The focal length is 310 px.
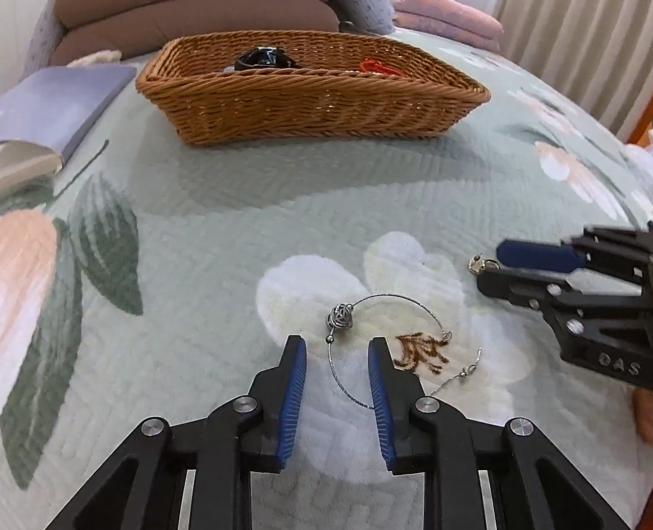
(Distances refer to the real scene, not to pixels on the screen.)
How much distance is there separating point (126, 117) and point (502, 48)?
7.798 feet

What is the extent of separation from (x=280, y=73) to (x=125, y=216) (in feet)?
0.425

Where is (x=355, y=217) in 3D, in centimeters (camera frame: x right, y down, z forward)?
(1.7, -2.8, 18.3)

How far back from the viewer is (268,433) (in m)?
0.073

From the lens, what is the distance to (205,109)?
0.174m

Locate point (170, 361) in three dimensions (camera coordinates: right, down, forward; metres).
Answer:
(-0.067, 0.041, 0.116)

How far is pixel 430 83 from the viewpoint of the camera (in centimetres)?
19.4

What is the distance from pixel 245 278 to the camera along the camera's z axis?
147 millimetres

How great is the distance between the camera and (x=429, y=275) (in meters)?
0.163

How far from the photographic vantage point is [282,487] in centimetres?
9.2

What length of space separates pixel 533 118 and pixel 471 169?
34.7cm

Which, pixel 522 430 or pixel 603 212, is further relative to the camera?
pixel 603 212

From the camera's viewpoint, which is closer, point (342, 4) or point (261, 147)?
point (261, 147)

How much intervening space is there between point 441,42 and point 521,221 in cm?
105.9

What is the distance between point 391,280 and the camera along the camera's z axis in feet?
0.517

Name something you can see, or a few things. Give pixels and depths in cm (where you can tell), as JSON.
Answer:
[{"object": "silver knot bead", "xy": [340, 315], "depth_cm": 13.5}, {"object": "wicker basket", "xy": [314, 102], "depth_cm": 19.6}, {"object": "thin silver wire bangle", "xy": [396, 302]}, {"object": "grey-blue book", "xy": [38, 113]}]

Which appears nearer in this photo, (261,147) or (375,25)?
(261,147)

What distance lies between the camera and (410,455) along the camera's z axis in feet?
0.200
